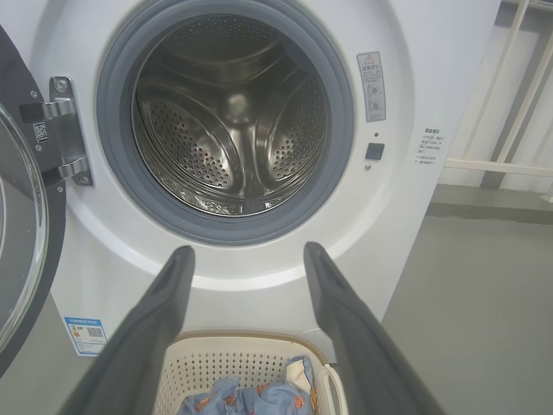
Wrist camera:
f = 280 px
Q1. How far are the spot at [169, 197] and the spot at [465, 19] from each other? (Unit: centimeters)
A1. 43.2 cm.

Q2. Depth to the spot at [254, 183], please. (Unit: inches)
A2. 29.2 in.

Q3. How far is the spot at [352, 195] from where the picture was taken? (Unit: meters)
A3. 0.421 m.

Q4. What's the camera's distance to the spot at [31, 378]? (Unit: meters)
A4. 0.482 m.

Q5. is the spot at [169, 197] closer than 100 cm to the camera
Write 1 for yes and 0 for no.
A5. 1

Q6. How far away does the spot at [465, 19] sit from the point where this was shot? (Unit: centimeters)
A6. 31.7 cm.

